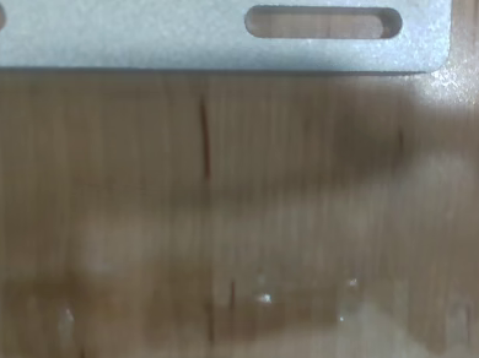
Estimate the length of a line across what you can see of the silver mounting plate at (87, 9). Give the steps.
Actual span ≈ 9.0 cm
Opposite edges: (4, 10), (451, 10)
Span in the image = 451 - 4 = 447 px
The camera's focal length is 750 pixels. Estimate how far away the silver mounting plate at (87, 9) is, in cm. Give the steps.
Depth = focal length · actual span / span in the image = 750 · 9.0 / 447 = 15.1 cm
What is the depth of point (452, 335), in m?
0.178
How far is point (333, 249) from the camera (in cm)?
17.0
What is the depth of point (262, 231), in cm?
16.8
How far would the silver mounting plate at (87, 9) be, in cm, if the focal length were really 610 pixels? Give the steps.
Depth = focal length · actual span / span in the image = 610 · 9.0 / 447 = 12.3 cm
